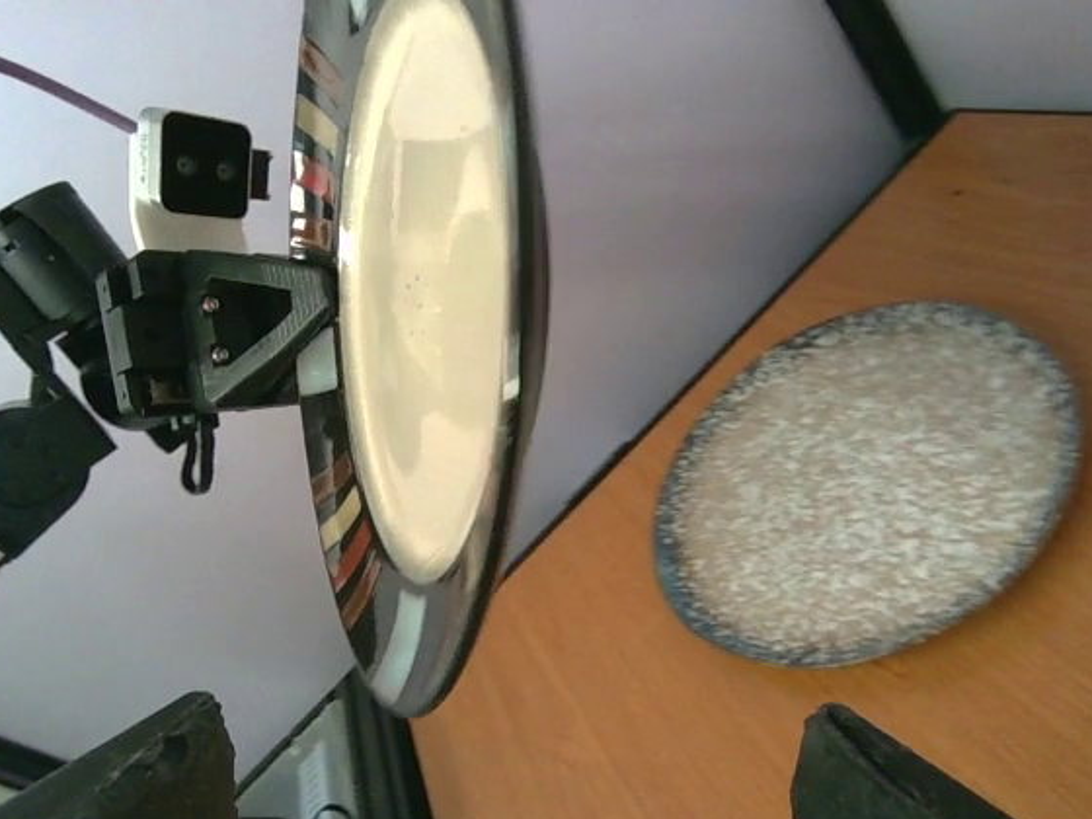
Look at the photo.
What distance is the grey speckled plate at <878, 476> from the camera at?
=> 0.476 meters
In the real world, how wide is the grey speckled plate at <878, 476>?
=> 0.267 meters
